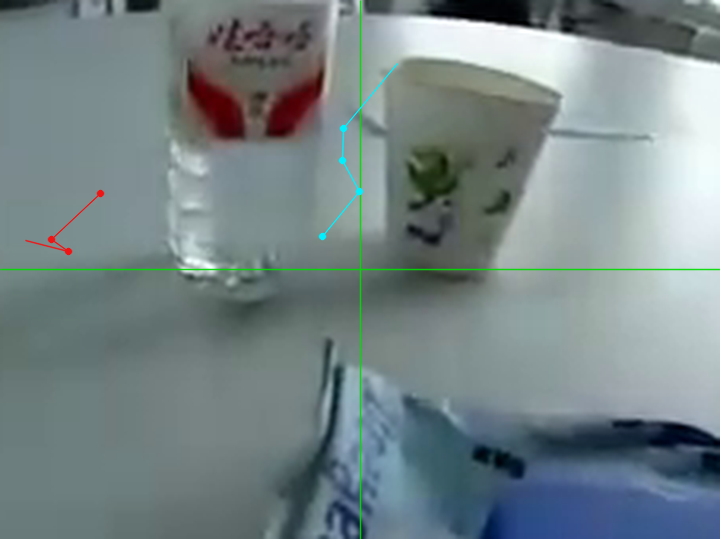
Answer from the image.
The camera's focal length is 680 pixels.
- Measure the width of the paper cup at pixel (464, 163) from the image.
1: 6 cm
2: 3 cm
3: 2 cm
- 1: 6 cm
